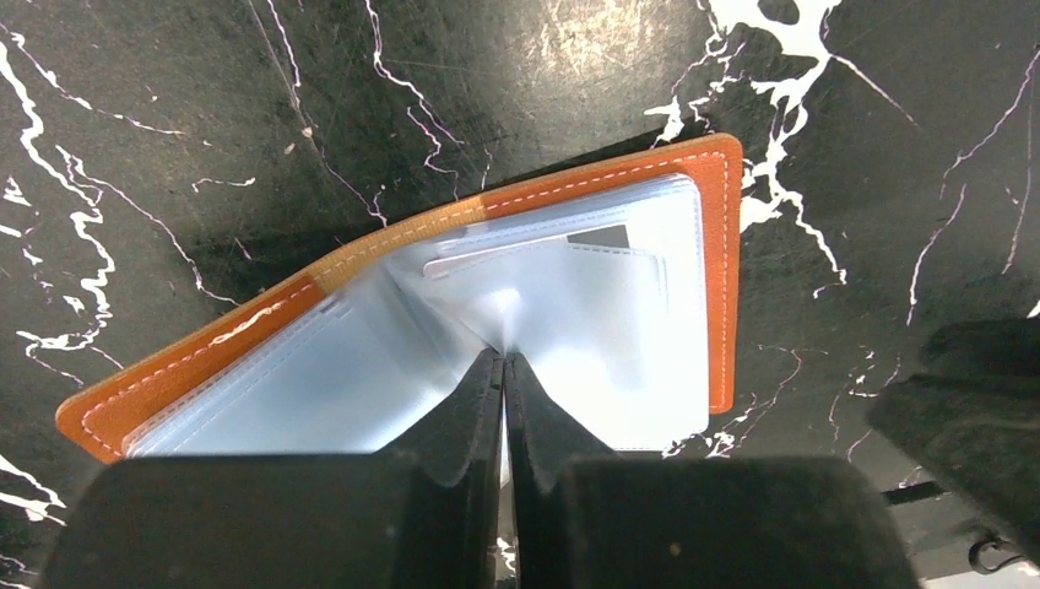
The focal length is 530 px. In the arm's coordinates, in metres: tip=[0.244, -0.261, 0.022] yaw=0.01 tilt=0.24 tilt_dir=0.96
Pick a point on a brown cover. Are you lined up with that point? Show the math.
Brown cover: at (139, 393)
Where the gripper would land: (498, 345)
Offset right in the image ≈ -0.080 m
Offset up in the image ≈ 0.023 m (measured parallel to the ground, though from here the point appears below the landing spot)
Image right, in the arm's axes = (cos(yaw), sin(yaw)) = (cos(0.01), sin(0.01)) = (1.000, 0.010)
Image up, in the arm's axes = (-sin(yaw), cos(yaw)) = (-0.010, 1.000)
Move = offset right × image right + offset up × image up = -0.080 × (1.000, 0.010) + 0.023 × (-0.010, 1.000) = (-0.080, 0.022) m
New position = tip + move = (0.244, -0.261) + (-0.080, 0.022) = (0.164, -0.239) m
Distance to move = √((-0.080)² + 0.022²) = 0.083 m
Lined up (within 0.02 m)? 0.083 ≥ 0.02, so no
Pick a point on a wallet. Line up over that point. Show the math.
Wallet: at (568, 269)
Where the gripper would land: (498, 345)
Offset right in the image ≈ 0.015 m
Offset up in the image ≈ 0.033 m
Image right, in the arm's axes = (cos(yaw), sin(yaw)) = (cos(0.01), sin(0.01)) = (1.000, 0.010)
Image up, in the arm's axes = (-sin(yaw), cos(yaw)) = (-0.010, 1.000)
Move = offset right × image right + offset up × image up = 0.015 × (1.000, 0.010) + 0.033 × (-0.010, 1.000) = (0.015, 0.033) m
New position = tip + move = (0.244, -0.261) + (0.015, 0.033) = (0.259, -0.228) m
Distance to move = √(0.015² + 0.033²) = 0.036 m
Lined up before the move (within 0.02 m)? 0.036 ≥ 0.02, so no
